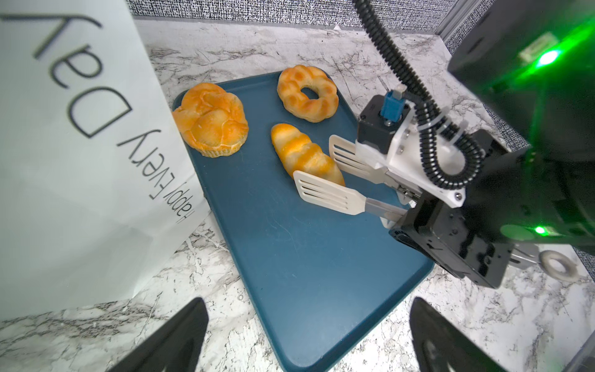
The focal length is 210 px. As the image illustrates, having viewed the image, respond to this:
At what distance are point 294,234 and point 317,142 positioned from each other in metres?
0.144

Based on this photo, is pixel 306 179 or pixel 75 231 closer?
pixel 75 231

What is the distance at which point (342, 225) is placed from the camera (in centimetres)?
30.0

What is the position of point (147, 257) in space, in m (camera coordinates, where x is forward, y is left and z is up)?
(0.185, 0.142, -0.056)

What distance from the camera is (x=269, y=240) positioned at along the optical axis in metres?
0.265

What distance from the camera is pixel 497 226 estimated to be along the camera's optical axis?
0.436 ft

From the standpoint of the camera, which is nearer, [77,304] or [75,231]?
[75,231]

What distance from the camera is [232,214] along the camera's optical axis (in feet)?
0.863

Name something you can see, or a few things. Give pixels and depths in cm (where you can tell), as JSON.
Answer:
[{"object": "ridged roll", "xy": [302, 154], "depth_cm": 27.6}, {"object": "dark-teal tray", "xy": [289, 257], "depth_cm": 26.5}, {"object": "lobed bun", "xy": [210, 121], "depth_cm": 24.4}, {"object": "ring", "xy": [306, 93]}]

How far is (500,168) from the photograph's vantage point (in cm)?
13.0

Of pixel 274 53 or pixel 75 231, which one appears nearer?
pixel 75 231

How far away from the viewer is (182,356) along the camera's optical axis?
0.082m

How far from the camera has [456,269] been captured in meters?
0.159

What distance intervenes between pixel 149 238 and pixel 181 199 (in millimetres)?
38

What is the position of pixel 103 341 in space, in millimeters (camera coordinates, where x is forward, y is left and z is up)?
(197, 194, -134)

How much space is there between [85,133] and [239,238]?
19.3 cm

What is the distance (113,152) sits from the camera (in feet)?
0.303

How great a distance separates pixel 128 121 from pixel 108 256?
97mm
